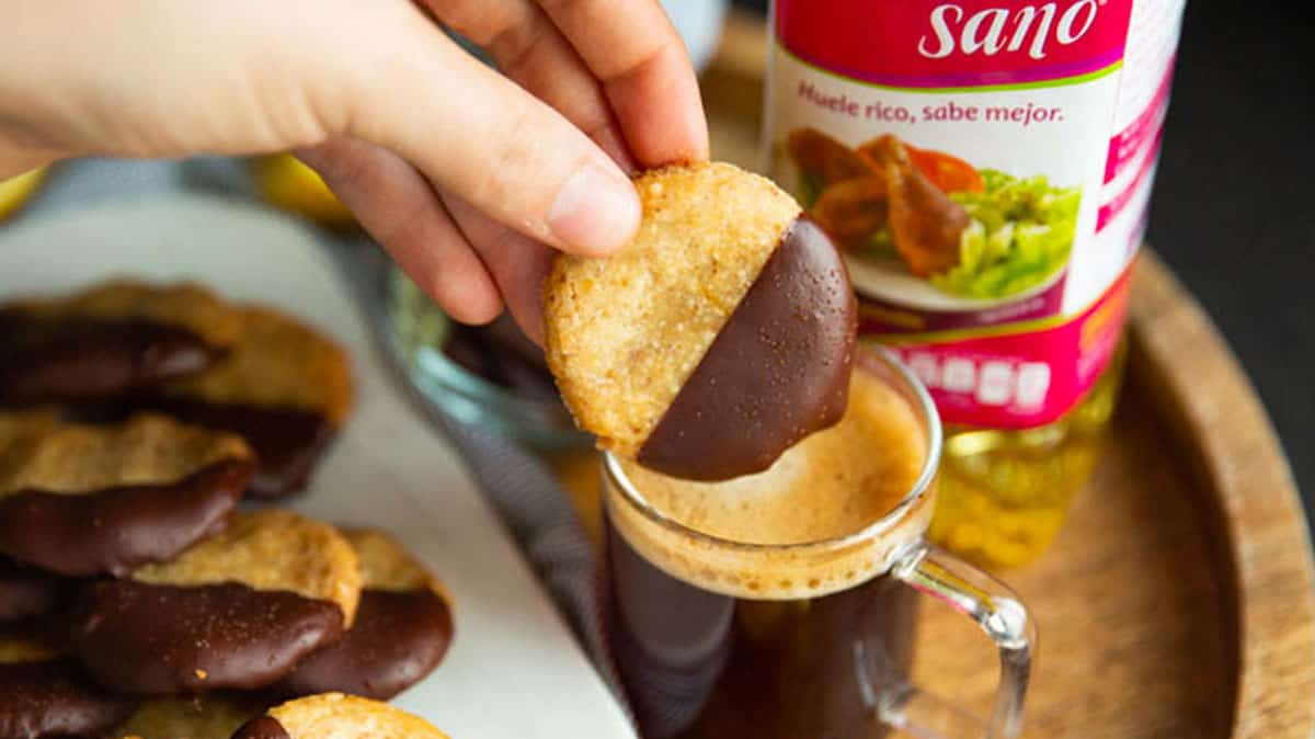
Input: Any idea how wide the chocolate-dipped cookie at (x=705, y=327) is? (in inches) Digits only.
Output: 2.1
Input: From where this photo was taken, how far away is the chocolate-dipped cookie at (x=705, y=327)? (in inches) Digits only.
Output: 15.8
Input: How big is the chocolate coating on cookie at (x=197, y=635) along its longest side? (in inches) Digits only.
Output: 2.0
Input: Can you tell how far the coffee crema foam is from the camera? (in inches) Digits only.
Output: 16.9
Input: Could you work out the distance between the chocolate coating on cookie at (x=197, y=635) and the coffee crema foam at (x=791, y=507)? (in inches) Digits only.
Output: 4.5
